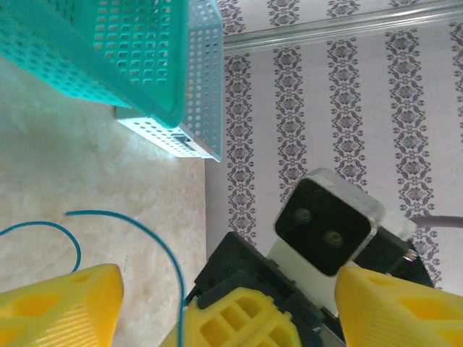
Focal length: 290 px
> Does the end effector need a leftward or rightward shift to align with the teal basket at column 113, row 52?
Left.
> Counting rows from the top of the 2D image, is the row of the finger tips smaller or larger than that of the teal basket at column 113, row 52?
Larger.
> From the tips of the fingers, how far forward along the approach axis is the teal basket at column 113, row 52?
24.5 centimetres.
